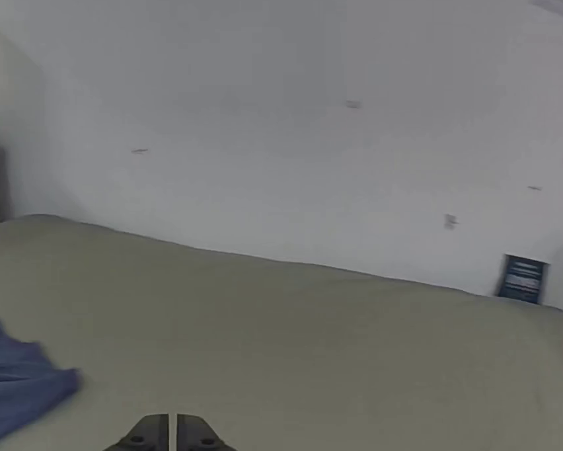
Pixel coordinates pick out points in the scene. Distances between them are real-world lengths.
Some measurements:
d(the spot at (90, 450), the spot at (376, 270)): 96 cm.
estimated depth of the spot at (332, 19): 98 cm.
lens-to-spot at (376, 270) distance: 115 cm.
